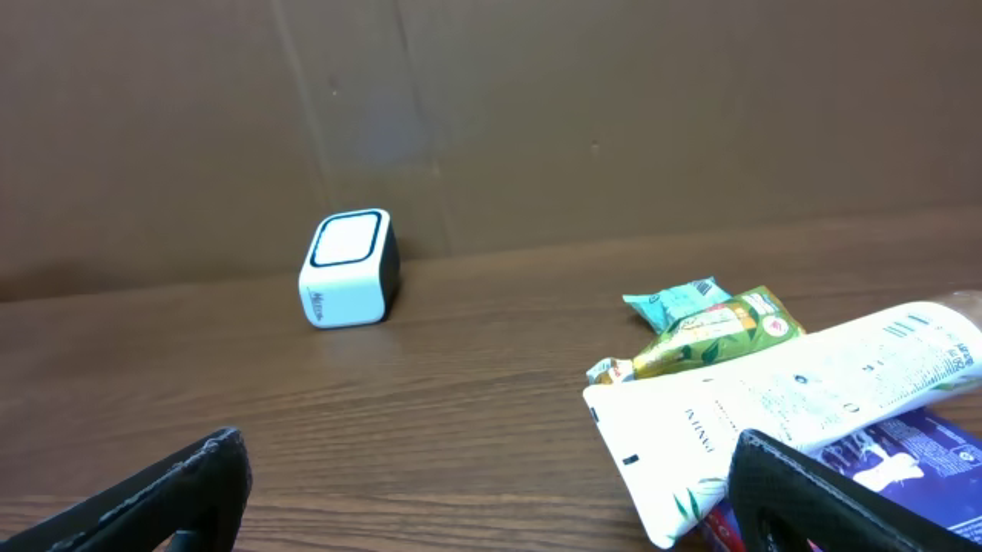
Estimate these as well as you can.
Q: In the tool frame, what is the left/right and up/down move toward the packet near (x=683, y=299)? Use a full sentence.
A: The sideways and vertical offset from the gripper's axis to the packet near (x=683, y=299) is 0.161 m right and 0.119 m down.
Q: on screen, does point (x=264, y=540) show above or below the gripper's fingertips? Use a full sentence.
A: Point (x=264, y=540) appears below the gripper's fingertips in the camera image.
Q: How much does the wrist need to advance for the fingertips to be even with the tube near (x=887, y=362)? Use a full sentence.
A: The forward offset of the tube near (x=887, y=362) from the gripper's fingertips along the gripper's pointing direction is 0.126 m.
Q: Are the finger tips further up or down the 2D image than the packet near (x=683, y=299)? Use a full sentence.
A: The finger tips are further down in the 2D image.
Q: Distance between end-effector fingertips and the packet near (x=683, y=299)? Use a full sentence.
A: The gap from the gripper tips to the packet near (x=683, y=299) is around 0.356 m.
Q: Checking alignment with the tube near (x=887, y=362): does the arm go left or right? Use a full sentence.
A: To grasp the tube near (x=887, y=362), the jaws have to slide right.
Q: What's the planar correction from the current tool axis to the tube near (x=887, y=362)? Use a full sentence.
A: Aligning the claw with the tube near (x=887, y=362) in the end effector's frame takes 0.190 m right and 0.065 m down.
